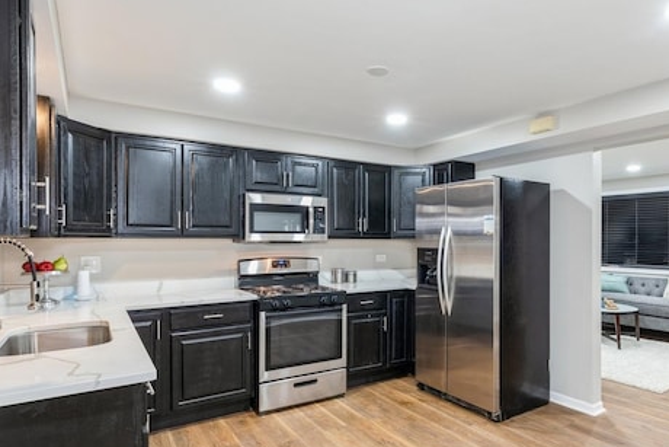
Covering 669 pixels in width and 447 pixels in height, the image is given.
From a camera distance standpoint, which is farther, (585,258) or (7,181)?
(585,258)

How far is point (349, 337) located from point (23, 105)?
299cm

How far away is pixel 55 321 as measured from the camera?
101 inches

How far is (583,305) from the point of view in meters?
3.27

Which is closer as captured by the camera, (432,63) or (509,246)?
(432,63)

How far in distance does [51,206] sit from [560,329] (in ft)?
12.4

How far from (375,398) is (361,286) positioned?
106 centimetres

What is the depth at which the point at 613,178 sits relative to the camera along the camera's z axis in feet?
21.6

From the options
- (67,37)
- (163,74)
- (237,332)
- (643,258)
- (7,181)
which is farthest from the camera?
(643,258)

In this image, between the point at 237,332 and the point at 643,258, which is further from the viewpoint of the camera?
the point at 643,258

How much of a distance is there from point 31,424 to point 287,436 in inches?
74.4

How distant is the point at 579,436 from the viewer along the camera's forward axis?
285 centimetres

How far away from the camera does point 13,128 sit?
144 cm

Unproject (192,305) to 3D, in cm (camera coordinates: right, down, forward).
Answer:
(-101, 59, 331)

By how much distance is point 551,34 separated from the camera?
2.07 m

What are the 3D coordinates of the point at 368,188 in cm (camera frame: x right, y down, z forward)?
(36, -35, 443)

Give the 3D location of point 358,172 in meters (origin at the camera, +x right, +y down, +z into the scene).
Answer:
(0.25, -0.50, 4.38)

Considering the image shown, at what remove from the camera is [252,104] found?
3.40 m

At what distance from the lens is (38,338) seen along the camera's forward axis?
94.4 inches

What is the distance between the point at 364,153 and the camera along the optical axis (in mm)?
4562

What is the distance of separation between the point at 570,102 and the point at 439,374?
238 cm

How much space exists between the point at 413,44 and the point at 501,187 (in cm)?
140

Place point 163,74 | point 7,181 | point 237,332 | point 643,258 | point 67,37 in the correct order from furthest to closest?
point 643,258
point 237,332
point 163,74
point 67,37
point 7,181
